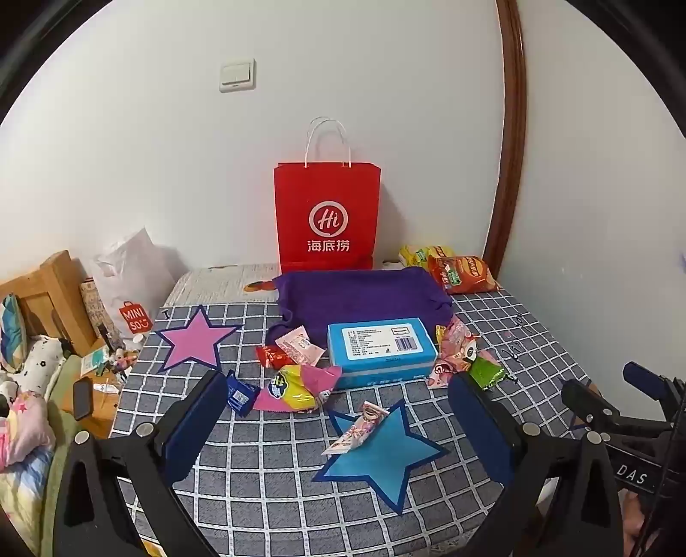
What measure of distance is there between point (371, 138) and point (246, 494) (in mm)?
743

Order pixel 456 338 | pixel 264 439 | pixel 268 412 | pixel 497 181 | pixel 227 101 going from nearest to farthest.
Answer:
pixel 264 439 < pixel 268 412 < pixel 456 338 < pixel 227 101 < pixel 497 181

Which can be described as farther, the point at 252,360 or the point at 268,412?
the point at 252,360

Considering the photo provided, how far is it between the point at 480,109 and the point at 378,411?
2.737 feet

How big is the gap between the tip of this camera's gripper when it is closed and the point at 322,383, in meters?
0.217

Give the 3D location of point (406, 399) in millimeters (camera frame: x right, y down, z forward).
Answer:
(101, 152, 365)

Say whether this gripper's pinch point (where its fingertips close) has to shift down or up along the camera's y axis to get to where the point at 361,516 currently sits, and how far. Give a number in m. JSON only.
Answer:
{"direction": "down", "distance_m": 0.207}

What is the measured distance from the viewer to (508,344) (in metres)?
0.452

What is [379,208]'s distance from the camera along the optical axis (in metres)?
0.686

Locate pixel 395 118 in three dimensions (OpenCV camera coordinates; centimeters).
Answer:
(14.7, -46.1, 54.9)

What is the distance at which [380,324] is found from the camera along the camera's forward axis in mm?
417

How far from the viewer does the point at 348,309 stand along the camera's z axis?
1.758 feet

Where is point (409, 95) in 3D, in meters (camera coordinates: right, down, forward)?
(0.183, -0.525, 0.515)

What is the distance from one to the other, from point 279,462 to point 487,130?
938mm

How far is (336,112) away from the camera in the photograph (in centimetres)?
52.5

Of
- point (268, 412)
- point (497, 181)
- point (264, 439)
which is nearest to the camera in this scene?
point (264, 439)

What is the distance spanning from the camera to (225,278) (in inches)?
24.90

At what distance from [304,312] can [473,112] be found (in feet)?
2.416

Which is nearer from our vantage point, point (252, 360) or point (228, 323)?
point (252, 360)

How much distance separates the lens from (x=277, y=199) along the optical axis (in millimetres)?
513

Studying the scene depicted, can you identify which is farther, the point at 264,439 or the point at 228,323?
the point at 228,323

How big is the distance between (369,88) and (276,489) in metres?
0.796

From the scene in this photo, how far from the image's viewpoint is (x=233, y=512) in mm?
205

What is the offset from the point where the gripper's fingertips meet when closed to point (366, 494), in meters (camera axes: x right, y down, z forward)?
(0.032, 0.191, 0.109)

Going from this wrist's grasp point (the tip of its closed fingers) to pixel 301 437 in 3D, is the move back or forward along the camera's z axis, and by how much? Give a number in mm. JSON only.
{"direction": "forward", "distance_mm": 171}

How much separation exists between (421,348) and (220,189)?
58.4cm

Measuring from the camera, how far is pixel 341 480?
254mm
